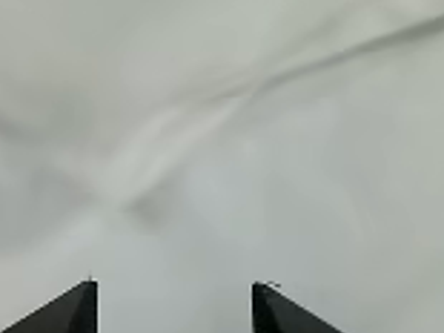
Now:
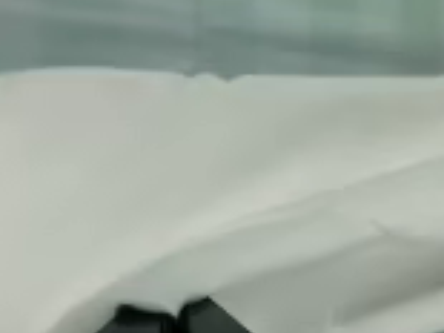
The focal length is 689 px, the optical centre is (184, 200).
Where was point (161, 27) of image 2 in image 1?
out of view
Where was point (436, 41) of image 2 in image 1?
out of view
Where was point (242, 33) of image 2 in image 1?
out of view
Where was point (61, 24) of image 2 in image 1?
out of view
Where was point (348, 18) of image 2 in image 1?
out of view
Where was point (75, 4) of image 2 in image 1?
out of view
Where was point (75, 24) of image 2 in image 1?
out of view
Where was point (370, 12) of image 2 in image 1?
out of view
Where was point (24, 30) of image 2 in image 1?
out of view
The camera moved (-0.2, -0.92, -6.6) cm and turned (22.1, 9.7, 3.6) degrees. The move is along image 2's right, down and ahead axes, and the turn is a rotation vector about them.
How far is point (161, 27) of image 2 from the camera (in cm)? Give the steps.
Same point in image 1: out of view, so can't triangulate
Depth by eye ~ 32.4 cm
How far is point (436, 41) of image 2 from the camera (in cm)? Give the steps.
Same point in image 1: out of view, so can't triangulate
Depth by eye ~ 44.7 cm
